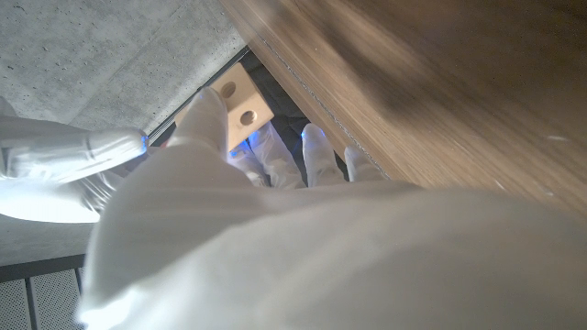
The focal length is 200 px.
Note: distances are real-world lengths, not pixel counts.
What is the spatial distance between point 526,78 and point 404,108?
0.085 m

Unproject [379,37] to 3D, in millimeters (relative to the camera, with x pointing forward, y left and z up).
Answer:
(134, -59, 81)

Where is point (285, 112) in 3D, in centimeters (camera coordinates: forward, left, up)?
(71.4, 1.1, 18.7)

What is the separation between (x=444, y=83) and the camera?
11.4 cm

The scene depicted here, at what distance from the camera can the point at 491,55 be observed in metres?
0.084

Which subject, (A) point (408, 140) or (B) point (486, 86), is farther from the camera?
(A) point (408, 140)

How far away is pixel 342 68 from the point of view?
0.693 feet

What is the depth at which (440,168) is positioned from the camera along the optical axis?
17.2 cm

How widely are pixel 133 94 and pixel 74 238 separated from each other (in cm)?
95.6

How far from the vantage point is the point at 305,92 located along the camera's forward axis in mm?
432

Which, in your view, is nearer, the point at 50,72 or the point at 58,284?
the point at 50,72

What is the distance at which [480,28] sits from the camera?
81mm

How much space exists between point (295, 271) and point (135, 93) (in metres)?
0.977

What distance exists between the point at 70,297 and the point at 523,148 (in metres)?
1.792

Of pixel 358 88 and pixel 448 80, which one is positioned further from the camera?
pixel 358 88

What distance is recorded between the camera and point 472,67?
9.4 cm

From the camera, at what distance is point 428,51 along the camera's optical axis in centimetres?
10.9

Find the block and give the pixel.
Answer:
[240, 103]
